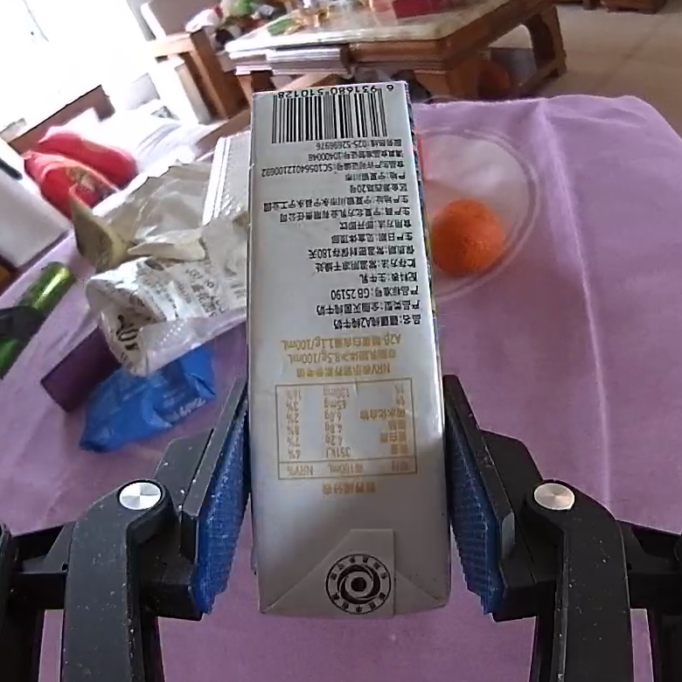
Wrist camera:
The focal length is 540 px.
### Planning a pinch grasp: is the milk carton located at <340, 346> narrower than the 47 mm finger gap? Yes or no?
yes

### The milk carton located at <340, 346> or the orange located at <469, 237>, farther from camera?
orange

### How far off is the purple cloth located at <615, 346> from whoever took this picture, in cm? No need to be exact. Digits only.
20

